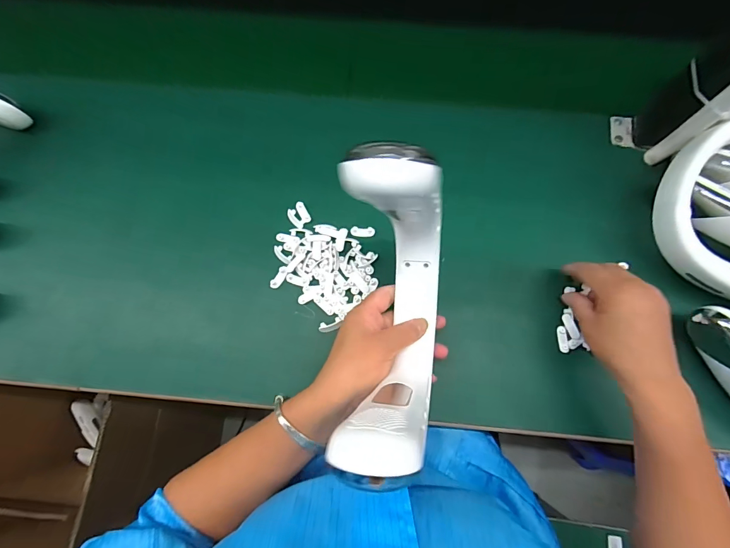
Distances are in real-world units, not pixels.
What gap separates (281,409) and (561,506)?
111.5 centimetres

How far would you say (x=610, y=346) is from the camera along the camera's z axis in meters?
0.34

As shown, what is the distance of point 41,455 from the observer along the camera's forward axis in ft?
2.83

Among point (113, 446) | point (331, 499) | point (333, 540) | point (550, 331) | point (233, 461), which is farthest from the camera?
point (113, 446)

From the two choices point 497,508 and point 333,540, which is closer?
point 333,540

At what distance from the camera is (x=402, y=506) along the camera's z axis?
0.27 meters

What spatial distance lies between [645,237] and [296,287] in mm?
401

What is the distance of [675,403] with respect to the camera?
311 millimetres

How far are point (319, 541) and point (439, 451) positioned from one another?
22.1cm

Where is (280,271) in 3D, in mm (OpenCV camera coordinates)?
(-97, -3, 433)

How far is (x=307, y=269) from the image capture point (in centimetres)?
43.2

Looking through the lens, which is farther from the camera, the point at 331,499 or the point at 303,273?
the point at 303,273

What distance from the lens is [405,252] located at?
14.12 inches

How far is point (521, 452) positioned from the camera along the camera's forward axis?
116.7cm

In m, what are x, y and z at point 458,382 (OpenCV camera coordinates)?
(0.099, 0.115, 0.402)

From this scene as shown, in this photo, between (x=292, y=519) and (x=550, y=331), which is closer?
(x=292, y=519)

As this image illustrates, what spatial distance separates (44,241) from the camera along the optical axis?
0.45 meters

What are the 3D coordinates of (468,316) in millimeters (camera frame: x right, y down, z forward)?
(118, 48, 427)

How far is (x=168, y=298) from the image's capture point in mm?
444

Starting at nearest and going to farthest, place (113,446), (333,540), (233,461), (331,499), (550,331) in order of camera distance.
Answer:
1. (333,540)
2. (331,499)
3. (233,461)
4. (550,331)
5. (113,446)

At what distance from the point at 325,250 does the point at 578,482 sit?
1077 millimetres

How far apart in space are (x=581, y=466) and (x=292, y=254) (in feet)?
3.52

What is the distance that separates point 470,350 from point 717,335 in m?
0.24
